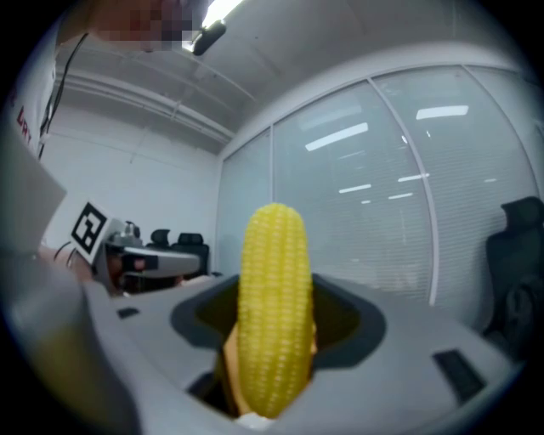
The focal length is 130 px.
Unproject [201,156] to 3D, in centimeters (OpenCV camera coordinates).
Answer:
(-126.3, -98.7, 193.3)

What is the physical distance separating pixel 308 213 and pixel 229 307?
33.99 inches

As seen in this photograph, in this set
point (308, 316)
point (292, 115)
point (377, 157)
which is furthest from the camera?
point (292, 115)

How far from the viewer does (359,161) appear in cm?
69.6

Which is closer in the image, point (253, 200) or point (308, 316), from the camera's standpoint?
point (308, 316)

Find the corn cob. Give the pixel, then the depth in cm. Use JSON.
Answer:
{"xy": [274, 307], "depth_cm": 7.3}

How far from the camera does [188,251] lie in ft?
4.834

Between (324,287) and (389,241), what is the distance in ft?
2.455

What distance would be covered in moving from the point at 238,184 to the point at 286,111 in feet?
3.401

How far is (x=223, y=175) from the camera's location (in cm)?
193.2

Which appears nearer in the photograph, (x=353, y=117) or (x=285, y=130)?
(x=353, y=117)

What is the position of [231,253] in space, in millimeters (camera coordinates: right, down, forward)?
(-516, 487, 1477)

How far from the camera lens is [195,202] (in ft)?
5.894

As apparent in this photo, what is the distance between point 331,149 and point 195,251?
6.344ft

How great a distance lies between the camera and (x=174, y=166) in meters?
1.589

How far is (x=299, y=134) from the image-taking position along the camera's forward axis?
41.26 inches

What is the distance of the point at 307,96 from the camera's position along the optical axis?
40.93 inches

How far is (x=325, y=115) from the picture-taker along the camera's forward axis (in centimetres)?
89.0
